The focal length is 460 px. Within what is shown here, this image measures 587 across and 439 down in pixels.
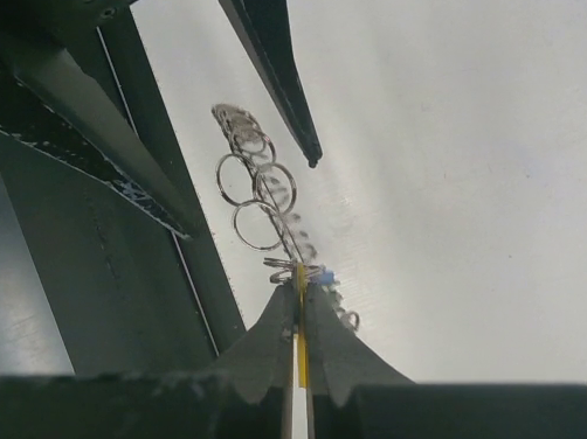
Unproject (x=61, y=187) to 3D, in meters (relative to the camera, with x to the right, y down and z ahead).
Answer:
(-0.215, -0.030, 0.428)

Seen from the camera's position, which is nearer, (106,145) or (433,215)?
(106,145)

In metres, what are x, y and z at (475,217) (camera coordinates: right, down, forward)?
(0.173, -0.002, 0.428)

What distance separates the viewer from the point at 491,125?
0.428 meters

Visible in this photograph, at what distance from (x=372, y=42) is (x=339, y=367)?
0.403 metres

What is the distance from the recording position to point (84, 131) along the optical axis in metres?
0.126

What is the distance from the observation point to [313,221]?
1.410ft

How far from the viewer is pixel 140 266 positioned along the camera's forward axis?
16.83 inches

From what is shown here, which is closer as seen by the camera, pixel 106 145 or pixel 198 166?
pixel 106 145

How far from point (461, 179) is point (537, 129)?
0.284ft

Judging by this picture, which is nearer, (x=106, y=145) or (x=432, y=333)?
(x=106, y=145)

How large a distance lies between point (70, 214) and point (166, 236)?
0.091 metres

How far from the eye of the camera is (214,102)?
16.96 inches

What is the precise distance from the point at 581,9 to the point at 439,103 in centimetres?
16.0

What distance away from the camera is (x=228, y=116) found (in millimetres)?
430

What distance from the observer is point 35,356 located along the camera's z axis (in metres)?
0.429

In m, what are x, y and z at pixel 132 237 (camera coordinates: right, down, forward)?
(-0.150, 0.017, 0.427)

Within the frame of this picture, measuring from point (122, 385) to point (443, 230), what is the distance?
42.5 centimetres

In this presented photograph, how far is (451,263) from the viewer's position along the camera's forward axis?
42.9 centimetres

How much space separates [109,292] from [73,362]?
7.6 cm

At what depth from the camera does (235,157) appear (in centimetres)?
43.0
